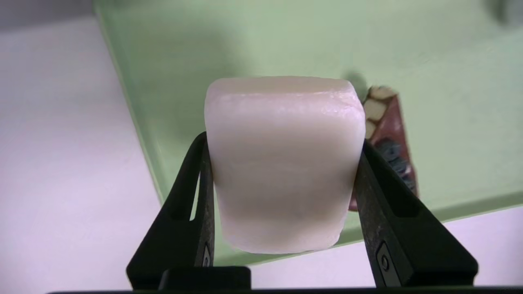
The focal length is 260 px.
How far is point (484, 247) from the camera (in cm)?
28.2
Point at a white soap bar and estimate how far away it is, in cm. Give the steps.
Position in the image: (282, 163)
Edges: (212, 167), (358, 162)
Span in the image = √((358 − 212)² + (167 − 162)²) = 146 px
True span ≈ 6.3 cm
Distance from the camera = focal length × true span ÷ span in the image = 260 × 6.3 ÷ 146 = 11.2 cm
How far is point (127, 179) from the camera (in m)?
0.220
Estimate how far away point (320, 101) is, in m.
0.103
